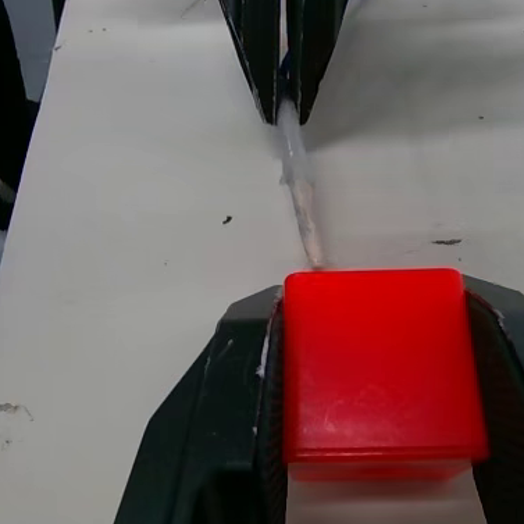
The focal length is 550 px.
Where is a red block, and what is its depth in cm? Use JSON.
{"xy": [381, 388], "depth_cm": 7.7}
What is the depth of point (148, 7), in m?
0.18
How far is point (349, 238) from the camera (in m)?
0.12
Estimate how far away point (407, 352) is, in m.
0.08
